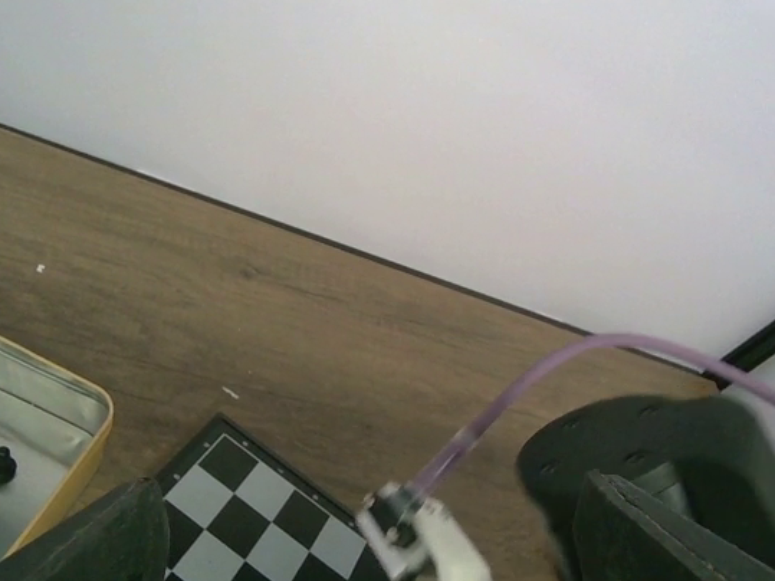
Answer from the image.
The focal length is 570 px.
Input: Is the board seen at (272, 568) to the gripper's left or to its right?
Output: left
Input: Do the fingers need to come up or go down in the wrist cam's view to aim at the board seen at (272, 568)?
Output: down
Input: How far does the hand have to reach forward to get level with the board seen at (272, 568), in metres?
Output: 0.180 meters
